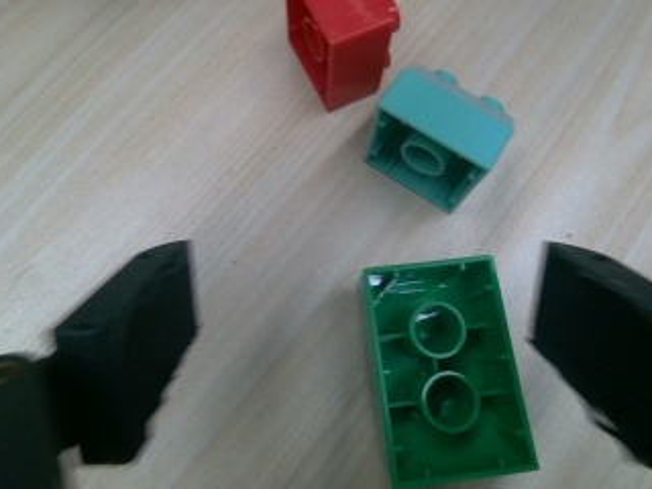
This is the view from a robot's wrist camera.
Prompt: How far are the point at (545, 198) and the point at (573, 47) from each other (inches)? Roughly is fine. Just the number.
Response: 2

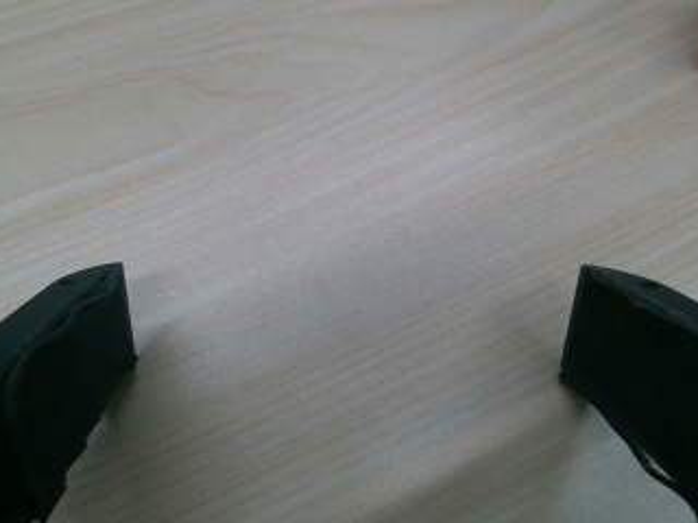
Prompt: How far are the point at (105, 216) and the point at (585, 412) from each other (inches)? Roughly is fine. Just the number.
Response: 5

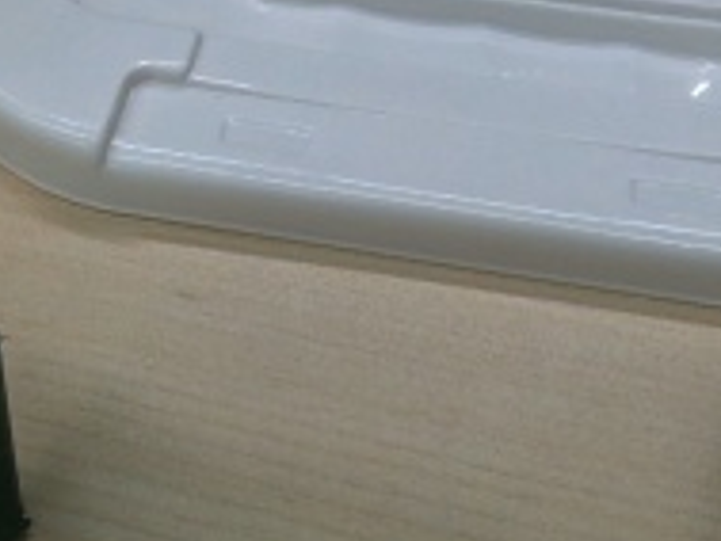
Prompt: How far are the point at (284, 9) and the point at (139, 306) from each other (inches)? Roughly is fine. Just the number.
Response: 2

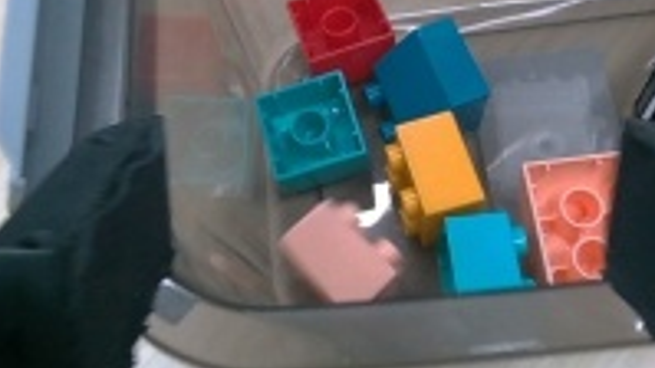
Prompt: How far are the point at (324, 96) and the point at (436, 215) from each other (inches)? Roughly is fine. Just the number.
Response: 2

